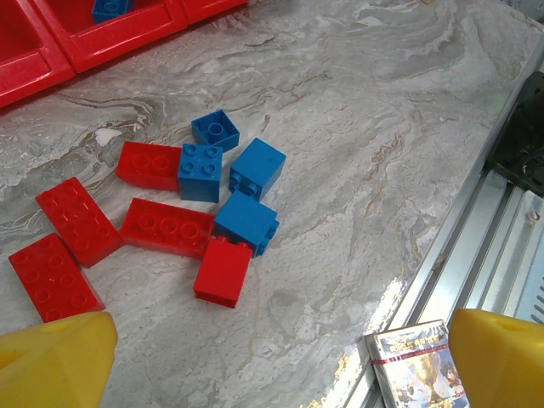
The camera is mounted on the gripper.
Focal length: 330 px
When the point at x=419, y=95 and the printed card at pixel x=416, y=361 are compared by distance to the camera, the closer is the printed card at pixel x=416, y=361.
